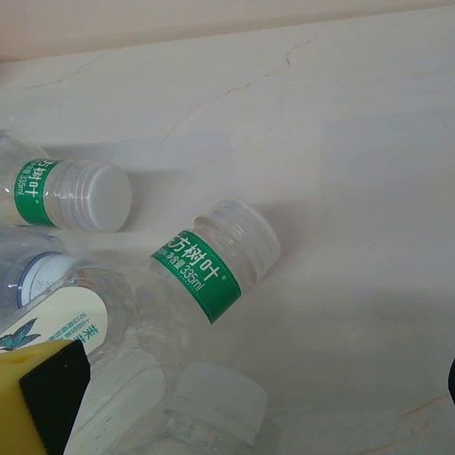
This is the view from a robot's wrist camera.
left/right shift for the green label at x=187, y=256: 0.03 m left
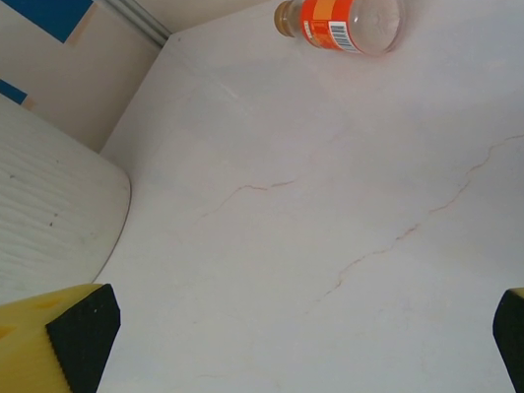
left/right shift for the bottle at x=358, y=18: 0.04 m right
